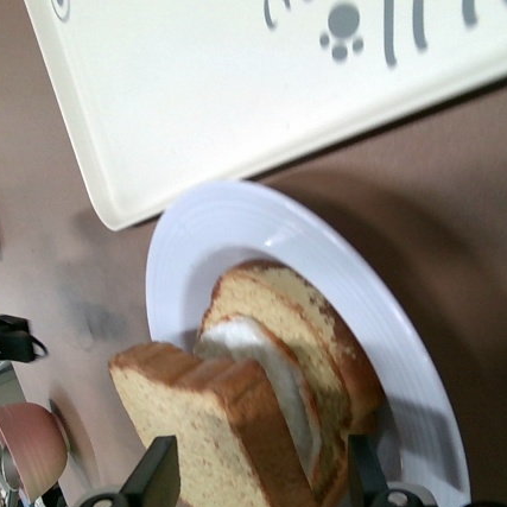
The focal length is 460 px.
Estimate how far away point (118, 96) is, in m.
0.308
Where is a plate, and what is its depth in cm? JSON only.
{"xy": [222, 225], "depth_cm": 21.2}
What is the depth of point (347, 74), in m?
0.171
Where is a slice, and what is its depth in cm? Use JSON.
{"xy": [244, 477], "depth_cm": 17.5}
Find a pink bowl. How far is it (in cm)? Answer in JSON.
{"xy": [30, 432], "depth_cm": 86.6}
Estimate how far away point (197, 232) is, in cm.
22.9
